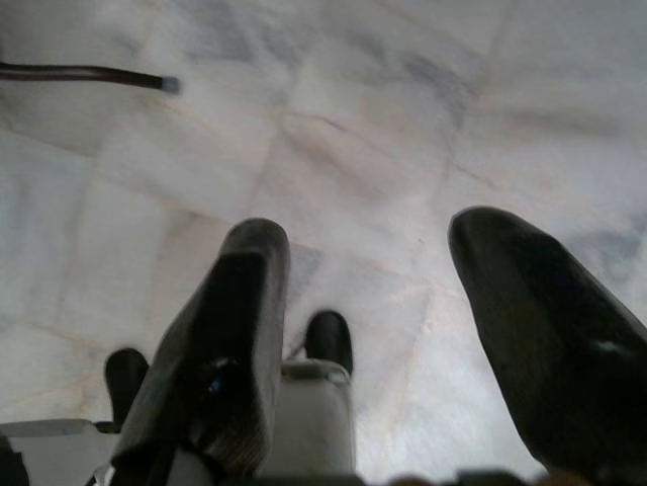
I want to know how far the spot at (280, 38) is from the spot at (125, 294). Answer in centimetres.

47.5

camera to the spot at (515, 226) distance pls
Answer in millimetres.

83

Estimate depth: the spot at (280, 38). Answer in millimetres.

662

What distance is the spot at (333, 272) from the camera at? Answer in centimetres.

63.3

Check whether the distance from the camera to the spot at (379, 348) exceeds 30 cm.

yes

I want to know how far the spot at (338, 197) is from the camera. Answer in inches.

25.2

